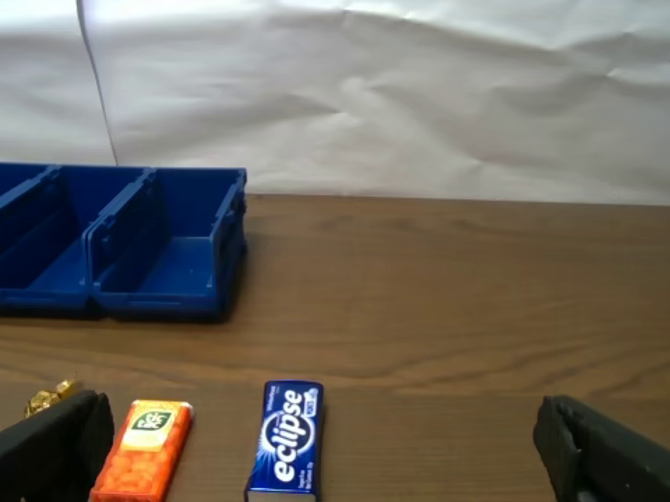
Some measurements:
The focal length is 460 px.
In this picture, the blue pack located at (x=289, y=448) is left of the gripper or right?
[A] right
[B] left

[B]

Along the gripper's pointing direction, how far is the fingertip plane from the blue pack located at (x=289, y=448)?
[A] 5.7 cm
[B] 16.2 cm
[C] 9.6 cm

[C]

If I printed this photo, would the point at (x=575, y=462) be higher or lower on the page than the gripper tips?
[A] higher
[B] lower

[B]

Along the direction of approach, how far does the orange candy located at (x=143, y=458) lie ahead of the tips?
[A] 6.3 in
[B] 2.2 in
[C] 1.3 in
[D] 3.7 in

[D]

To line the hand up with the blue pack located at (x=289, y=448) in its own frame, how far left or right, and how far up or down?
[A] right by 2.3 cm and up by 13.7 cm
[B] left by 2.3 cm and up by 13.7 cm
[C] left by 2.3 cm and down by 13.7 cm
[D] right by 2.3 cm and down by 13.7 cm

[C]

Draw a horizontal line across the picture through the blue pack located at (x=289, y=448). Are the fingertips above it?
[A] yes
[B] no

[A]

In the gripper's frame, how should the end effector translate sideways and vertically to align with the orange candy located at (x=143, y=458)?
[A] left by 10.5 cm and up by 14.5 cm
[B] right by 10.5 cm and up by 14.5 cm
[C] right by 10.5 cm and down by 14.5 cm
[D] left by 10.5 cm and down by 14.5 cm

[D]

